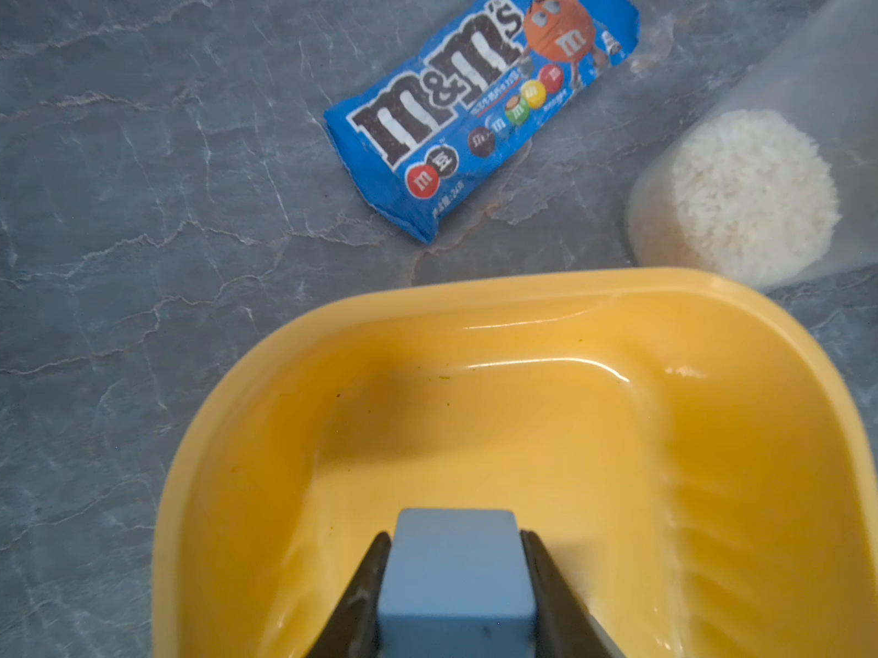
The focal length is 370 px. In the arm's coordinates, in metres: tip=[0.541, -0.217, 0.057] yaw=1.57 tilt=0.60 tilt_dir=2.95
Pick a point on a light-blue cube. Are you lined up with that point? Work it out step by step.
Light-blue cube: at (455, 576)
Where the gripper would land if lowered vertically: (455, 540)
Error right in the image ≈ -0.002 m
Error up in the image ≈ 0.002 m
Image right, in the arm's axes = (cos(yaw), sin(yaw)) = (cos(1.57), sin(1.57)) = (0.001, 1.000)
Image up, in the arm's axes = (-sin(yaw), cos(yaw)) = (-1.000, 0.001)
Move = error right × image right + error up × image up = -0.002 × (0.001, 1.000) + 0.002 × (-1.000, 0.001) = (-0.002, -0.002) m
Target = tip + move = (0.541, -0.217) + (-0.002, -0.002) = (0.539, -0.219) m
Distance to move = √((-0.002)² + (-0.002)²) = 0.003 m
Lined up (within 0.02 m)? 0.003 < 0.02, so yes
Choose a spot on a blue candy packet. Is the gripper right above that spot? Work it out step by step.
Blue candy packet: at (478, 114)
Where the gripper would land if lowered vertically: (455, 540)
Error right in the image ≈ 0.014 m
Error up in the image ≈ 0.136 m
Image right, in the arm's axes = (cos(yaw), sin(yaw)) = (cos(1.57), sin(1.57)) = (0.001, 1.000)
Image up, in the arm's axes = (-sin(yaw), cos(yaw)) = (-1.000, 0.001)
Move = error right × image right + error up × image up = 0.014 × (0.001, 1.000) + 0.136 × (-1.000, 0.001) = (-0.136, 0.014) m
Target = tip + move = (0.541, -0.217) + (-0.136, 0.014) = (0.405, -0.203) m
Distance to move = √((-0.136)² + 0.014²) = 0.137 m
Lined up (within 0.02 m)? 0.137 ≥ 0.02, so no
